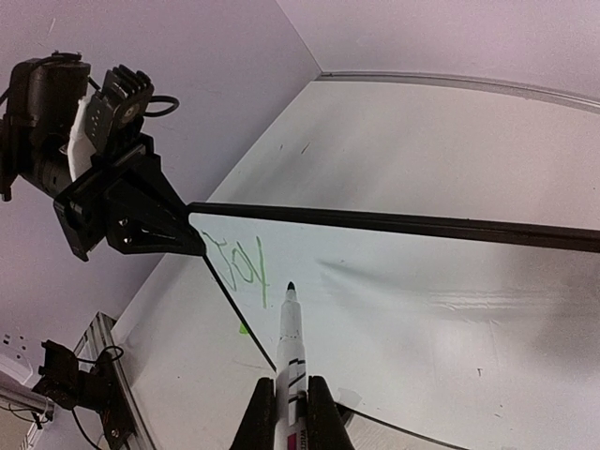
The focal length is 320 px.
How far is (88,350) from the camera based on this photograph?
55.7 centimetres

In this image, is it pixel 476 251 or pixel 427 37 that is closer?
pixel 476 251

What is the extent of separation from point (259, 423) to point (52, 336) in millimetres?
712

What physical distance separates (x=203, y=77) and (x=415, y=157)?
42.2cm

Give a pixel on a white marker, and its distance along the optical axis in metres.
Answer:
(291, 342), 0.109 metres

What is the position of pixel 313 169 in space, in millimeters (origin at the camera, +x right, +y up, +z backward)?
(34, 91, -508)

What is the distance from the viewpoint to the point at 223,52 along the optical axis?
570 mm

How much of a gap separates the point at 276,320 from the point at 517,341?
0.525 ft

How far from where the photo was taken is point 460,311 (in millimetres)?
117

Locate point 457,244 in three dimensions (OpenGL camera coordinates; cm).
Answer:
(5.6, -0.6, -10.0)

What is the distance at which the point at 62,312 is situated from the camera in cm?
53.5

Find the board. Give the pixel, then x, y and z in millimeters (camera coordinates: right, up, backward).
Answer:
(422, 309), at (57, -36, -130)

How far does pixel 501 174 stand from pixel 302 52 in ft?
1.749

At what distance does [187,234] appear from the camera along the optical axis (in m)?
0.215

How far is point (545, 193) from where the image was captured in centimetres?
27.6

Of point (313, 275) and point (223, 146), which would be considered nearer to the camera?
point (313, 275)

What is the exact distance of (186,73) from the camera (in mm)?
543

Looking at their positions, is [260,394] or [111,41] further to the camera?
[111,41]

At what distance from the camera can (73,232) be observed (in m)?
0.193
